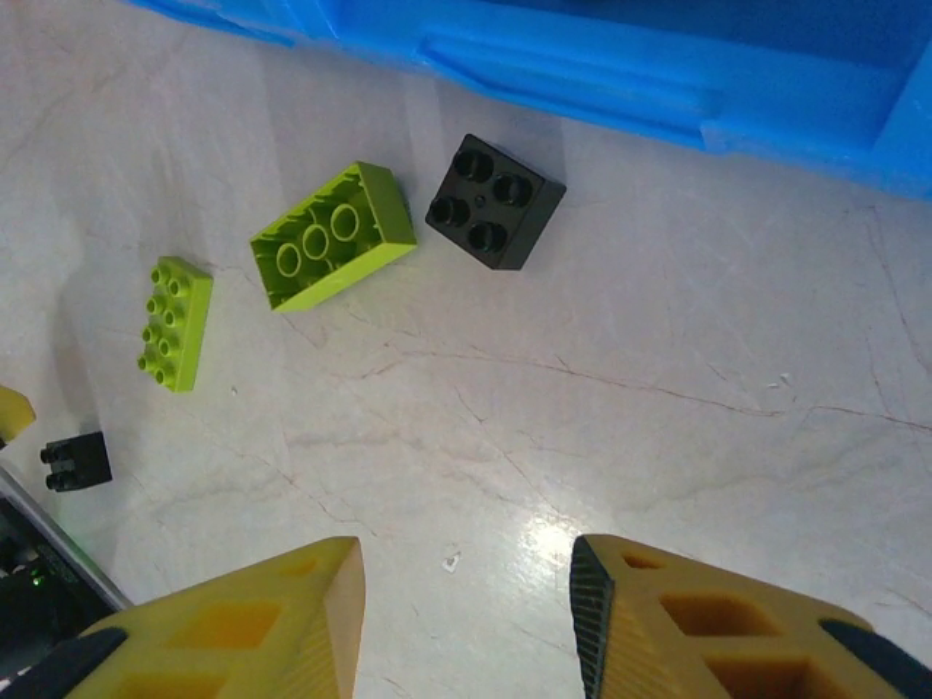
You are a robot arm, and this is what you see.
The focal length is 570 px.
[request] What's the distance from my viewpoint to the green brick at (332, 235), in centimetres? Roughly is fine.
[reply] About 21 cm.
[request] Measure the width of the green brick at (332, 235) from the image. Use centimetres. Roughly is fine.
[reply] About 4 cm.
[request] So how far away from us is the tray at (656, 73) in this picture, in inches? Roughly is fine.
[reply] About 4 in.
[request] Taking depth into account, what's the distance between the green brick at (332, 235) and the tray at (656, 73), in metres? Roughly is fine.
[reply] About 0.13 m.
